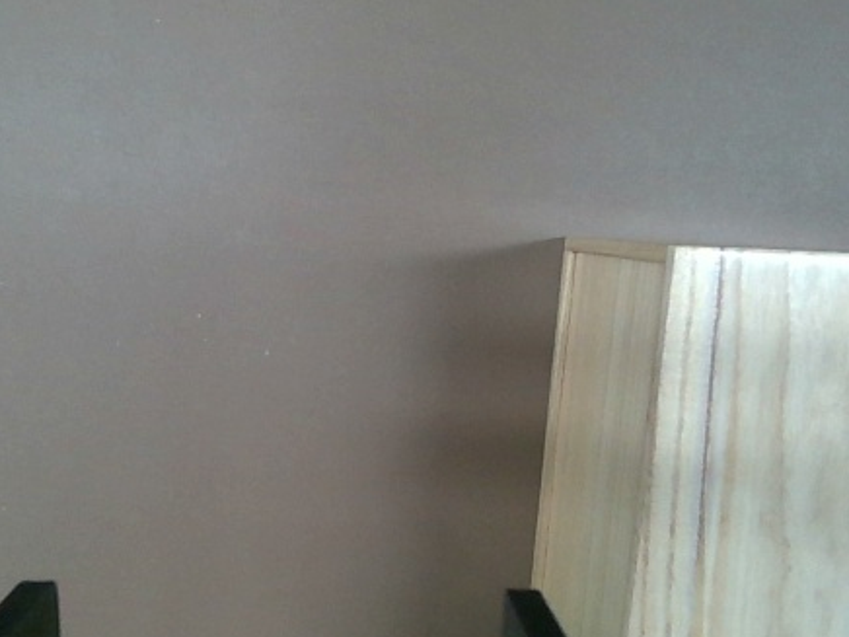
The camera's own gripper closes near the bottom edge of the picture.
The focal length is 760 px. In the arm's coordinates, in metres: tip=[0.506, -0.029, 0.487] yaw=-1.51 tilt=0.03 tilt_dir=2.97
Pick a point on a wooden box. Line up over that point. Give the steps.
Wooden box: pixel (740, 534)
Spot straight below the gripper: (322, 350)
Error right in the image ≈ 0.258 m
Error up in the image ≈ -0.092 m
Image right, in the arm's axes = (cos(yaw), sin(yaw)) = (cos(-1.51), sin(-1.51)) = (0.061, -0.998)
Image up, in the arm's axes = (-sin(yaw), cos(yaw)) = (0.998, 0.061)
Move = error right × image right + error up × image up = 0.258 × (0.061, -0.998) + (-0.092) × (0.998, 0.061) = (-0.076, -0.263) m
New position = tip + move = (0.506, -0.029) + (-0.076, -0.263) = (0.430, -0.292) m
Distance to move = √((-0.076)² + (-0.263)²) = 0.274 m
Lined up before moving (within 0.02 m)? 0.274 ≥ 0.02, so no
